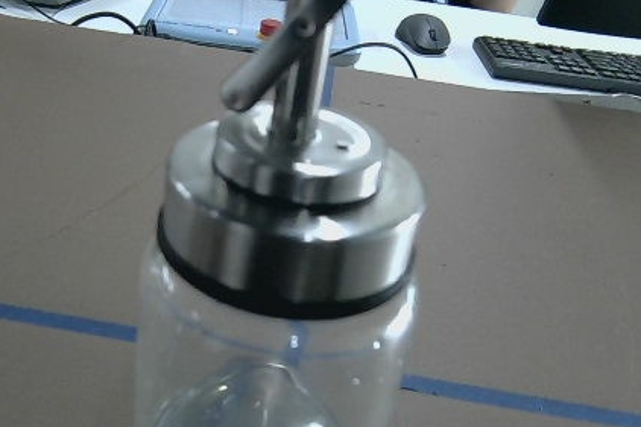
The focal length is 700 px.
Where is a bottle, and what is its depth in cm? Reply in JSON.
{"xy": [278, 281], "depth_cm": 12.3}
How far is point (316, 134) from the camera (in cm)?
13.2
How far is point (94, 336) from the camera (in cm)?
32.9
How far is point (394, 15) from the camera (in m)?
1.183
